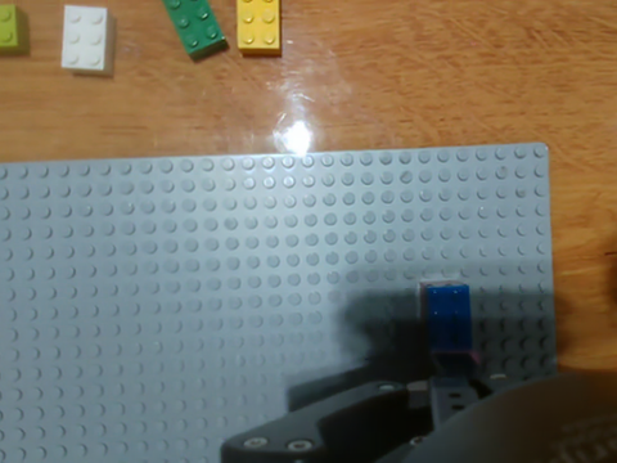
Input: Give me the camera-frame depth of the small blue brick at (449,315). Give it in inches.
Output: Approximately 7.9 inches.
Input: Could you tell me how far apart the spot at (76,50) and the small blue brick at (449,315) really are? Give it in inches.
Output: Approximately 6.8 inches.
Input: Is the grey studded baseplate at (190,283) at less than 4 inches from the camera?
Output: No.
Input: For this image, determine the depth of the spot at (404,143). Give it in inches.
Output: Approximately 9.4 inches.
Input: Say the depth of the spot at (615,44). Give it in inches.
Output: Approximately 9.3 inches.
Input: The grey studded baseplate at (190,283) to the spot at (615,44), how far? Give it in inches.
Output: Approximately 7.9 inches.
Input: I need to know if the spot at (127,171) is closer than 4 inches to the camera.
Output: No.
